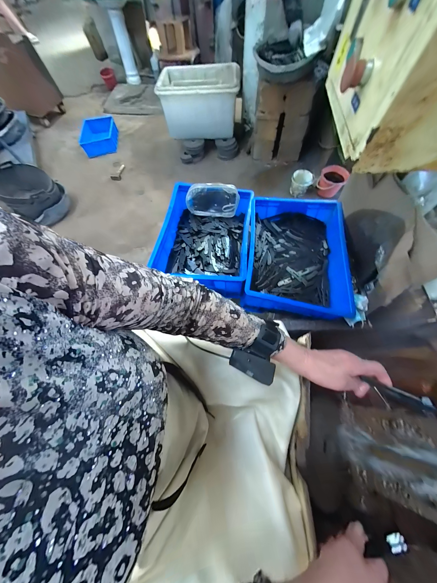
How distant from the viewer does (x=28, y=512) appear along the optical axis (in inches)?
4.97

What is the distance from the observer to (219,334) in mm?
295

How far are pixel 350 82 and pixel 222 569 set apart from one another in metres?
0.753

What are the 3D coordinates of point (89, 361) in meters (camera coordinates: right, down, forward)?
(-0.117, 0.064, 0.170)

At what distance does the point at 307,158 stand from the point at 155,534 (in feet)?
8.305

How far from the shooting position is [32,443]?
0.132 metres

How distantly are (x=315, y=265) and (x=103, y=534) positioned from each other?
0.723 meters

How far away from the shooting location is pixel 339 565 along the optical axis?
235 mm

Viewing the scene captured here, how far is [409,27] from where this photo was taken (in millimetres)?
215

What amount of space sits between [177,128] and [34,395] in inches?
104.79

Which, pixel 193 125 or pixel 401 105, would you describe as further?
pixel 193 125

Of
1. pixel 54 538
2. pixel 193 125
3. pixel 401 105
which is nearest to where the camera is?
pixel 54 538

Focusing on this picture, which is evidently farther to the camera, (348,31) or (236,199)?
(236,199)

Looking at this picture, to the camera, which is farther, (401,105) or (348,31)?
(348,31)

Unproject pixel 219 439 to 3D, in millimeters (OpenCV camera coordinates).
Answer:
(2, 317, 400)

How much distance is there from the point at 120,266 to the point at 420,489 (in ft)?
1.933

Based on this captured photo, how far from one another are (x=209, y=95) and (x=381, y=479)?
2.321 m

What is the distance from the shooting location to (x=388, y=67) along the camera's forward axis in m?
0.243

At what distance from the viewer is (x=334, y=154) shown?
1.566 metres

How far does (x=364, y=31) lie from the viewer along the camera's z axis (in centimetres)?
29.0

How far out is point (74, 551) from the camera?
0.136 meters

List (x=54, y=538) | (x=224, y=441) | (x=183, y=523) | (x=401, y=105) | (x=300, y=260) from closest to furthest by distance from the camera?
(x=54, y=538) → (x=401, y=105) → (x=183, y=523) → (x=224, y=441) → (x=300, y=260)

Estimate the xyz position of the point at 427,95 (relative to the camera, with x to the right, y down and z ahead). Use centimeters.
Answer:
(26.0, -24.3, 23.0)
